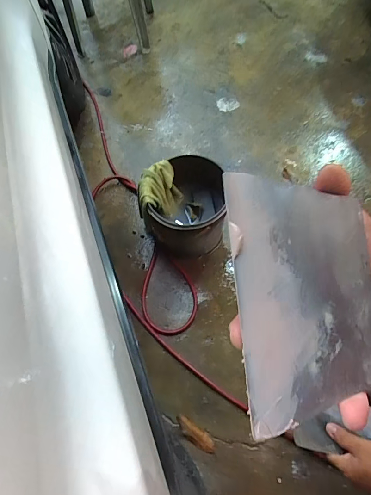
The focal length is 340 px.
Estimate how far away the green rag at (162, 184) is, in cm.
92.2
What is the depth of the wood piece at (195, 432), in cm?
83.6
